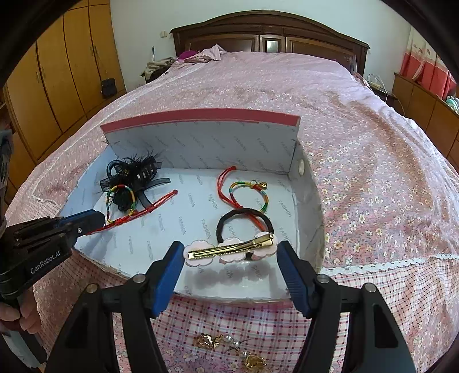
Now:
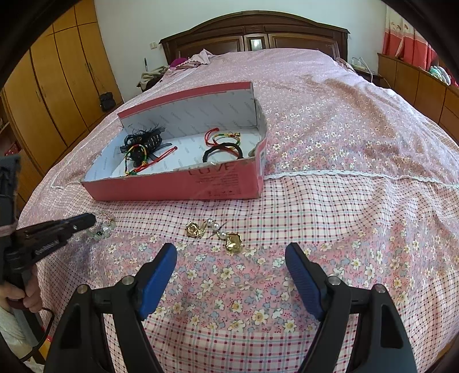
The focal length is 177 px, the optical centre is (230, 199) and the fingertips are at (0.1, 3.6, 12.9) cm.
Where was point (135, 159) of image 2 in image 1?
[120, 203]
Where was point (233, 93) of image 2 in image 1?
[267, 127]
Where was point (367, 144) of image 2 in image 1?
[409, 221]
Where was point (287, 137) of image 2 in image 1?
[327, 199]
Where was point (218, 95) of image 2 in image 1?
[245, 125]
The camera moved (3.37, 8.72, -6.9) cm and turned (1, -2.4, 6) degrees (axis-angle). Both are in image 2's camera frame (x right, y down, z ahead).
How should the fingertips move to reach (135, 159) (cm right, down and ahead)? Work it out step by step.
Match in image 1: (120, 203)
Lens distortion: too large to triangulate
Estimated depth: about 25.8 cm
Right of the camera: about -15.7 cm
Down from the camera: about -6.7 cm
From the fingertips = (right, down, depth) - fingertips = (-15.7, -6.7, 25.8) - (0.1, 3.6, 12.9) = (-15.8, -10.3, 12.9) cm
Between the fingers? no
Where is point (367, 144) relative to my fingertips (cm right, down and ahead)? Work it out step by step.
Match in image 1: (409, 221)
Lens distortion: too large to triangulate
Estimated depth: about 19.7 cm
Right of the camera: about 20.7 cm
Down from the camera: about -8.2 cm
From the fingertips = (right, down, depth) - fingertips = (20.7, -8.2, 19.7) - (0.1, 3.6, 12.9) = (20.6, -11.8, 6.8) cm
Between the fingers? no
